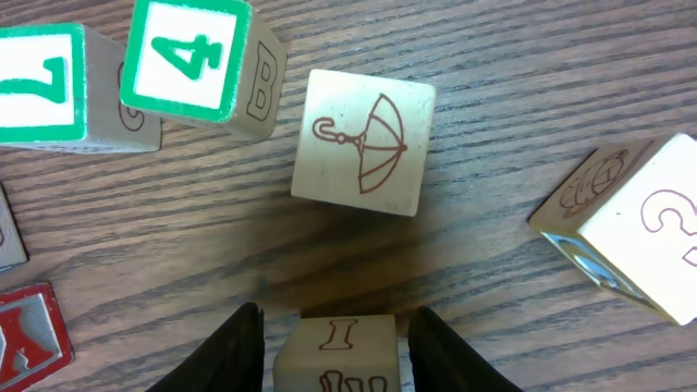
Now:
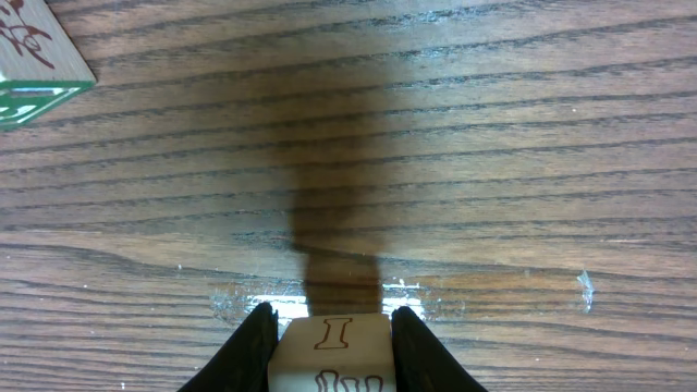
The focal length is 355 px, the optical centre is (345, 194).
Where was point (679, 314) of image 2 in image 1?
out of view
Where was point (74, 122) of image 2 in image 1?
out of view
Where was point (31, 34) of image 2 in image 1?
out of view
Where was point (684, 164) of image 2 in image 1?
out of view
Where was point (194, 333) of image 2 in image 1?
out of view
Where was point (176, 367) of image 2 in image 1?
out of view
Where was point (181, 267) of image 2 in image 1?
out of view
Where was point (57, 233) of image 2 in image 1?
out of view
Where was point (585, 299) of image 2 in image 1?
out of view
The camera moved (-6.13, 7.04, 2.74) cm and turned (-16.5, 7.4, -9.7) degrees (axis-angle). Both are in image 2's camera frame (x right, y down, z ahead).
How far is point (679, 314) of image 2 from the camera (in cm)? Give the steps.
In image 1: out of view, so can't triangulate
Depth by eye ~ 12.2 cm
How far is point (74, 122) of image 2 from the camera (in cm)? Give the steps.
In image 1: out of view, so can't triangulate
Depth by eye ~ 10.5 cm
